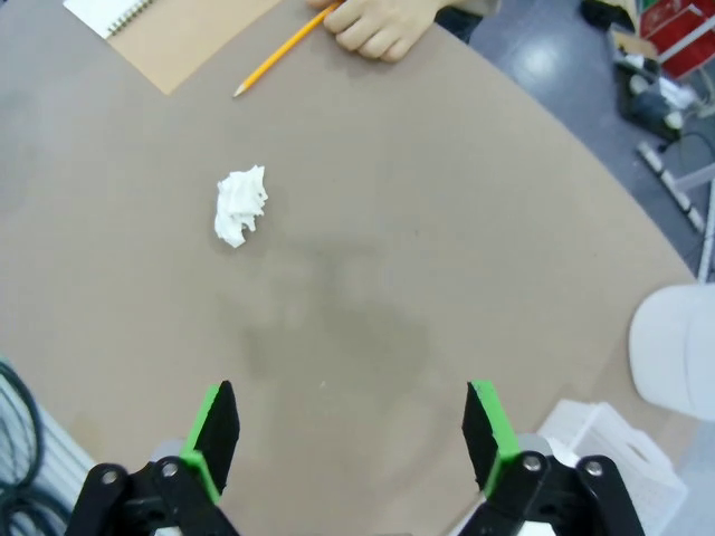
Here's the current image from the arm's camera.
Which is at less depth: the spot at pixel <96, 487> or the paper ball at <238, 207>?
the spot at pixel <96, 487>

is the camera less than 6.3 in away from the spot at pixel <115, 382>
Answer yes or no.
no

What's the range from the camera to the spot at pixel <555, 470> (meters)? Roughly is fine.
0.09 m

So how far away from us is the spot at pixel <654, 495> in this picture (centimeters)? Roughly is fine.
33 cm

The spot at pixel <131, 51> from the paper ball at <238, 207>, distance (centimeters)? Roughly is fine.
25 cm

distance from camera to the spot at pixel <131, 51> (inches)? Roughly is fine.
14 in

